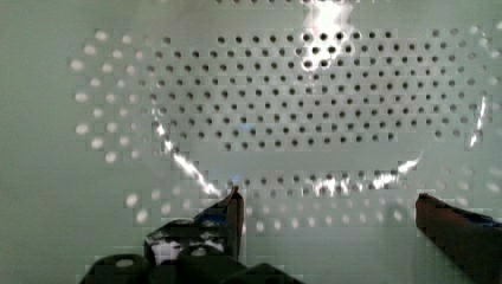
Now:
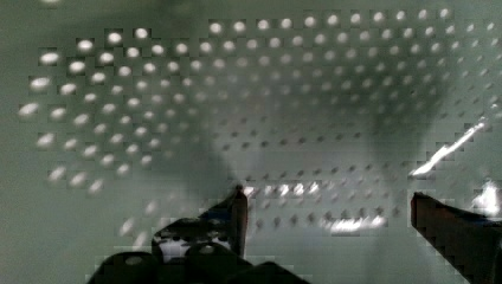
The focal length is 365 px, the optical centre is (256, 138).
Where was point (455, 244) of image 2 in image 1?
on the gripper
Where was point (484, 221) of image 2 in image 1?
on the gripper
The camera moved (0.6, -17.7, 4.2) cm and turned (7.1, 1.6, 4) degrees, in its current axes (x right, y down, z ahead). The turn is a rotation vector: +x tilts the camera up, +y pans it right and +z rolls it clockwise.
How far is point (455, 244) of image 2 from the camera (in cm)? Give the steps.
Same point in image 1: it moves with the camera, so can't triangulate
Depth ≈ 13.8 cm
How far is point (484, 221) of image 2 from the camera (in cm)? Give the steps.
Same point in image 1: it moves with the camera, so can't triangulate
Depth ≈ 12.9 cm
